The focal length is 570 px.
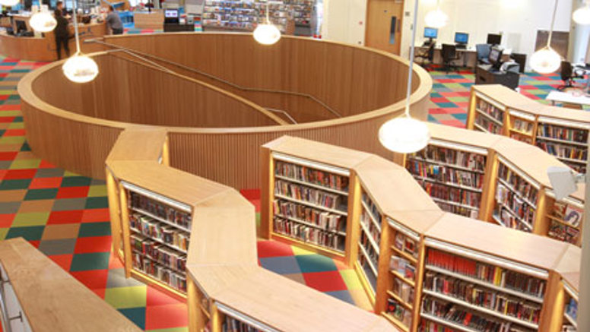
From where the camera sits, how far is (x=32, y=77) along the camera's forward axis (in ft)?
37.3

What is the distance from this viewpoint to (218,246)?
214 inches

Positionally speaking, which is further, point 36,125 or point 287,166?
point 36,125

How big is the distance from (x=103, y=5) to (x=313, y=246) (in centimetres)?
2165

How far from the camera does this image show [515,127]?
9.86 m

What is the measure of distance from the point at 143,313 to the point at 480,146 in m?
4.91

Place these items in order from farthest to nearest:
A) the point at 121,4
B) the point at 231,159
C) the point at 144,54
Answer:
the point at 121,4 > the point at 144,54 > the point at 231,159

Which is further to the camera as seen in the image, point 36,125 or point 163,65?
point 163,65

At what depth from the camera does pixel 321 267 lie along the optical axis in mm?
7477

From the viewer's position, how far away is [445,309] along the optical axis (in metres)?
5.84

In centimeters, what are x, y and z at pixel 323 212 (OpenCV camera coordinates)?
(38, 62, 761)

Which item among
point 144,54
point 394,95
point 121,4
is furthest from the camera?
point 121,4

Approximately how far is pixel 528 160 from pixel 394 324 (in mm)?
2873

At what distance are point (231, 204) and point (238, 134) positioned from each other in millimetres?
2814

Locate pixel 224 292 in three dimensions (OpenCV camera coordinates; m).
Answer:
(-0.58, 1.06, 4.73)

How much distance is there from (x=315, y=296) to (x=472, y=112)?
756cm

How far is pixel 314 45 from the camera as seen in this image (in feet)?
46.0

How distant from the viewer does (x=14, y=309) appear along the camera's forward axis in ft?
17.9

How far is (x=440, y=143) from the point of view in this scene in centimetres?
810

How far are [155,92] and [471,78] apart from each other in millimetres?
9862

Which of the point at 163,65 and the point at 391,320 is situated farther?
the point at 163,65

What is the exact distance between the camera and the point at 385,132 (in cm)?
506

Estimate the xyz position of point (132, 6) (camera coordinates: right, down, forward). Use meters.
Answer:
(-7.87, -7.74, 27.56)
